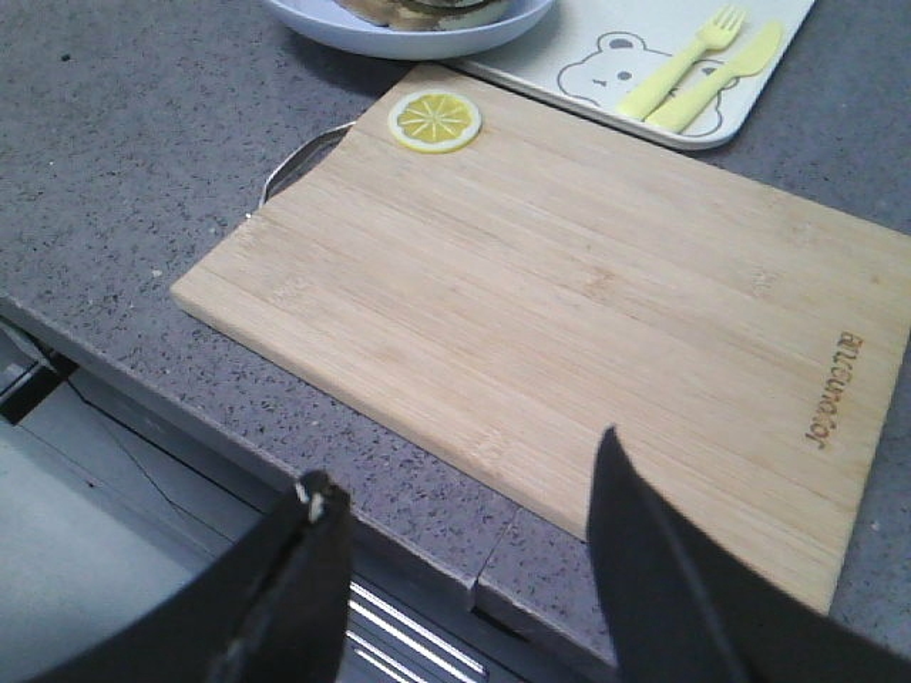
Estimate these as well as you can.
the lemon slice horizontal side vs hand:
left
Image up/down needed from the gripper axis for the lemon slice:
up
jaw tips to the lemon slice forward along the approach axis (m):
0.352
